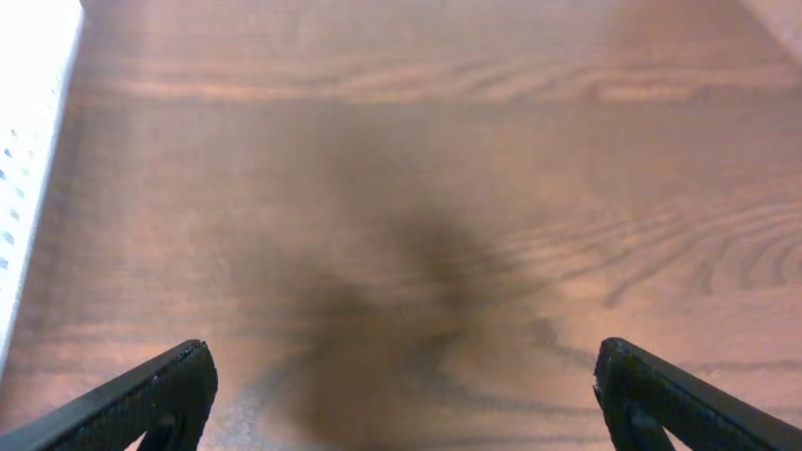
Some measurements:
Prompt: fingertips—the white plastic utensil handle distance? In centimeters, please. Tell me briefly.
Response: Around 32.4 cm to the white plastic utensil handle.

